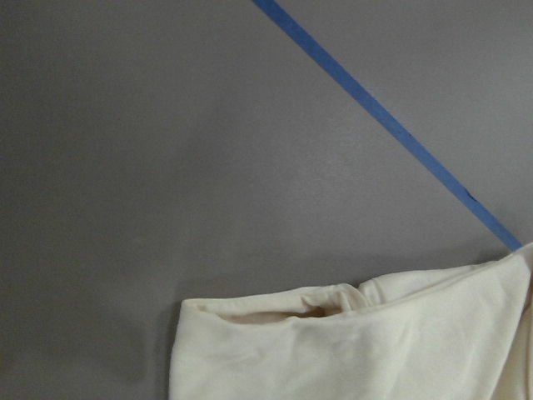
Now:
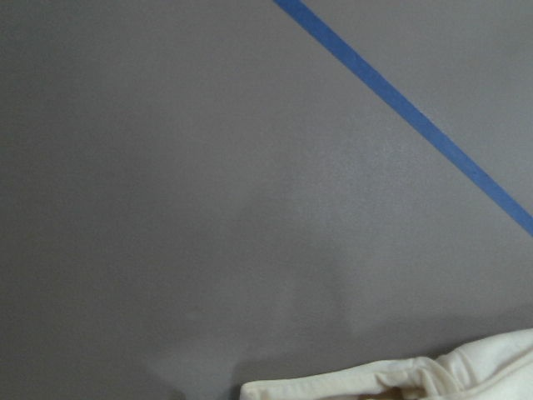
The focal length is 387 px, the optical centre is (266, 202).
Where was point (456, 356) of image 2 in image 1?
[371, 283]
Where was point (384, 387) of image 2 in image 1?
[308, 306]
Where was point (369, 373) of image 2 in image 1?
[295, 296]
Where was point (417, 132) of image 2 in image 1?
[349, 92]
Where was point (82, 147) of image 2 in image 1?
[37, 86]
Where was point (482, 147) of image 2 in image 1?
[408, 109]
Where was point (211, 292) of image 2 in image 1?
[156, 222]
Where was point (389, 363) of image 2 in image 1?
[313, 289]
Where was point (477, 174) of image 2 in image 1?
[402, 132]
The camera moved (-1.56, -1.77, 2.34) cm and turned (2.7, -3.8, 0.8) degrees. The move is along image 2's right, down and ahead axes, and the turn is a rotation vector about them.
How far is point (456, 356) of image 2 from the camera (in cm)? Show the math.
Same point in image 1: (371, 283)
Lens distortion: small
Corrected for the turn = (371, 283) rotated by (-2.7, 3.8, -0.8) degrees = (402, 302)
Parallax in x = 402 − 456 = -54 px
Pixels from centre = 402 − 266 = 136 px
Depth = (focal length × move right − pixels from centre × move ahead) / parallax = (387 × (-1.56) − 136 × 2.34) / (-54) = (-603.72 − 318.24) / (-54) = -921.96 / (-54) = 17.1 cm
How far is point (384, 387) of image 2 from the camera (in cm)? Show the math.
Same point in image 1: (308, 306)
Lens distortion: small
Corrected for the turn = (308, 306) rotated by (-2.7, 3.8, -0.8) degrees = (337, 326)
Parallax in y = 326 − 387 = -61 px
Pixels from centre = 326 − 202 = 124 px
Depth = (focal length × move down − pixels from centre × move ahead) / parallax = (387 × (-1.77) − 124 × 2.34) / (-61) = (-684.99 − 290.16) / (-61) = -975.15 / (-61) = 16.0 cm
